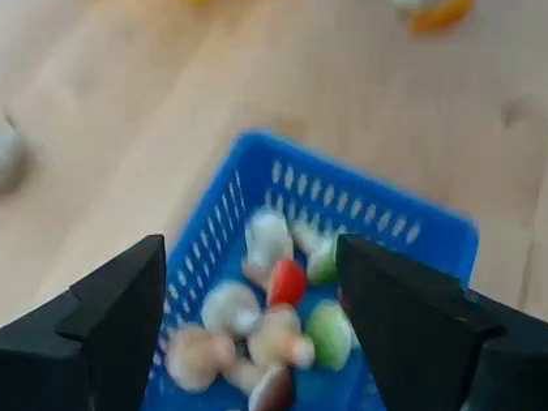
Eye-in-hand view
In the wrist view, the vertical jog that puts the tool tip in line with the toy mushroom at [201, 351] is 79 millimeters down.
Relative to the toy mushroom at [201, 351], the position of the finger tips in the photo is higher.
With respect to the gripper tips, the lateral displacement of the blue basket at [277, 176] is 22 millimeters right.
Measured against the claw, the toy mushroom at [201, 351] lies left.
